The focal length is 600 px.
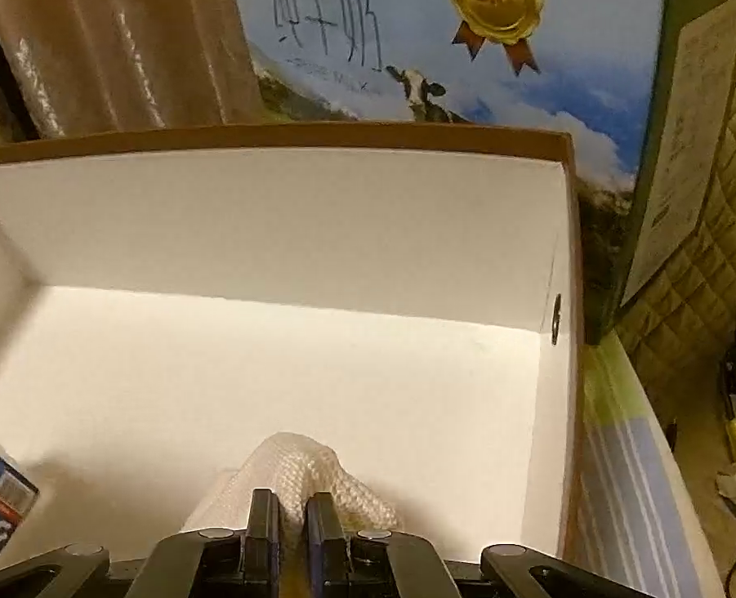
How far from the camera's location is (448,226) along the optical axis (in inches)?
10.57

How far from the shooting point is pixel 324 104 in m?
0.363

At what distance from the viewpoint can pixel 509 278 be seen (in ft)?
0.926

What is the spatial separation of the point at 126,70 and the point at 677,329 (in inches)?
47.54

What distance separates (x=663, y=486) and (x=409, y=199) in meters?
0.172

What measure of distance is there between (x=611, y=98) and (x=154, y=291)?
27.5 cm

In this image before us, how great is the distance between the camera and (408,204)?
10.41 inches

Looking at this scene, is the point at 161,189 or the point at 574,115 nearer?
the point at 574,115

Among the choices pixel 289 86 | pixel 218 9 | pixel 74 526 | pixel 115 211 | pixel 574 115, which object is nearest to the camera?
pixel 574 115

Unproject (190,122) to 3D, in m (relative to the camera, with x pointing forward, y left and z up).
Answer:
(1.378, 0.411, 0.428)

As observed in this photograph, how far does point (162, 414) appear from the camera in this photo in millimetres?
299

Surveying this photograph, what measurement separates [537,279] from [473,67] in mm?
100

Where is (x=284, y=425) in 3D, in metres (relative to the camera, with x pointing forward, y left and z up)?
(0.288, 0.040, -0.061)

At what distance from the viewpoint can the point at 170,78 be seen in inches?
50.48

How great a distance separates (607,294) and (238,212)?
0.593ft

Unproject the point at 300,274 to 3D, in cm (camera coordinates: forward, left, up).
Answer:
(31.6, 3.5, 1.3)

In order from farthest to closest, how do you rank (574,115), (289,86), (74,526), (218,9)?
(218,9) > (289,86) > (74,526) > (574,115)

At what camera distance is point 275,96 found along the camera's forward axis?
399 millimetres

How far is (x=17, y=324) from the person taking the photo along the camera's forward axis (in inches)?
14.10

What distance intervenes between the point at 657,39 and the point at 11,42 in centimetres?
135.0

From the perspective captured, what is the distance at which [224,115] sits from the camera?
142.1cm

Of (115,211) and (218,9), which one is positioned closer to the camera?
(115,211)

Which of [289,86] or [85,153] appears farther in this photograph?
[289,86]
